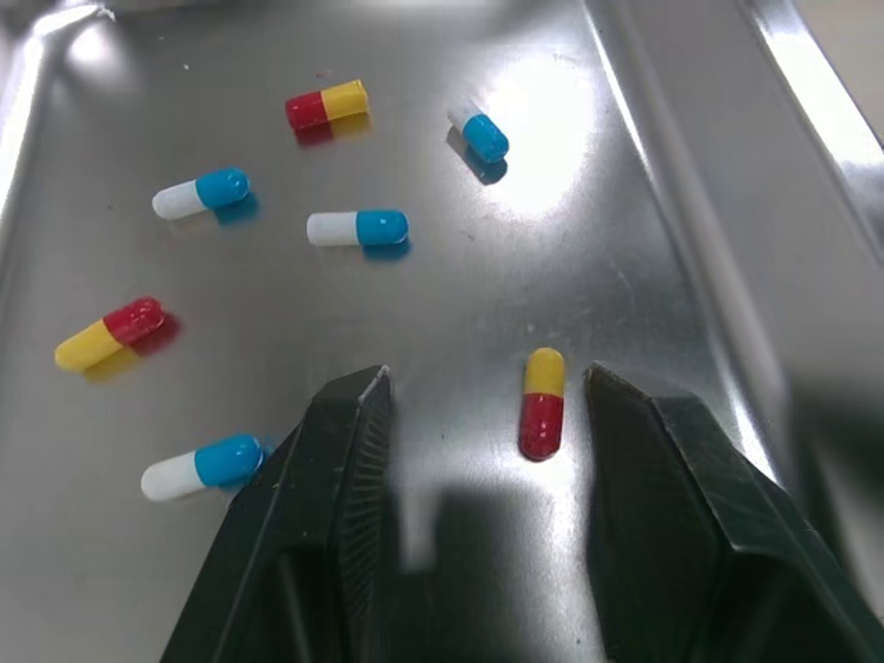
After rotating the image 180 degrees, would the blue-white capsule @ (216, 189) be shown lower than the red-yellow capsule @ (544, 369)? yes
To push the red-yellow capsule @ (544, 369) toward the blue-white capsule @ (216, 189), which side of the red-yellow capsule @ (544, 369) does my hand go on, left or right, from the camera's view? right
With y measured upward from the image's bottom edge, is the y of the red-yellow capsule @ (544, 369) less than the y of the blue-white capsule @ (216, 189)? yes
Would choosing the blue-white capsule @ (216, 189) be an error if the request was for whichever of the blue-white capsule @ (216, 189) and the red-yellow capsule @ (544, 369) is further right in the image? yes
